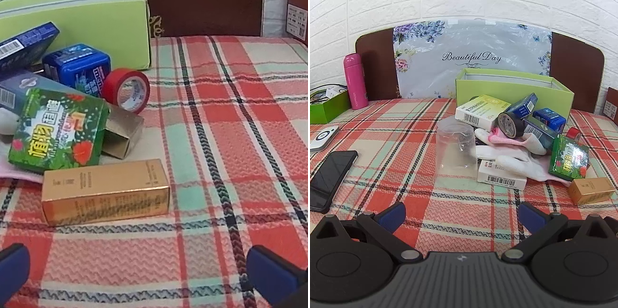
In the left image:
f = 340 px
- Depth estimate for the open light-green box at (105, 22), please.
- Estimated at 35.7 centimetres.
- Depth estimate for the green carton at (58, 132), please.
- Estimated at 23.8 centimetres.
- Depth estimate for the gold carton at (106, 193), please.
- Estimated at 20.4 centimetres.
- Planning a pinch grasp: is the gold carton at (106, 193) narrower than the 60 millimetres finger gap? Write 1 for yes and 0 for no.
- 1
